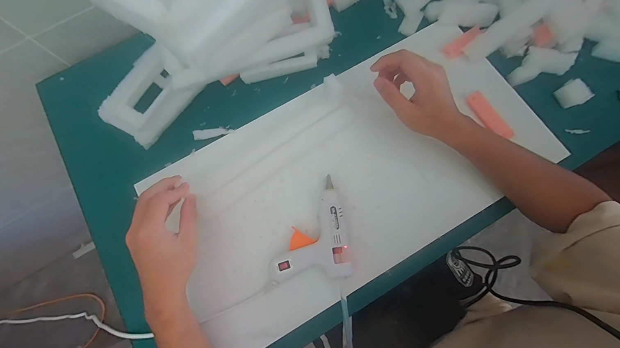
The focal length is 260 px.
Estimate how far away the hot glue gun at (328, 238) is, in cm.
36.9
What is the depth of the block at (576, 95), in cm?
41.1
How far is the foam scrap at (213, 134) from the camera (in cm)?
42.1
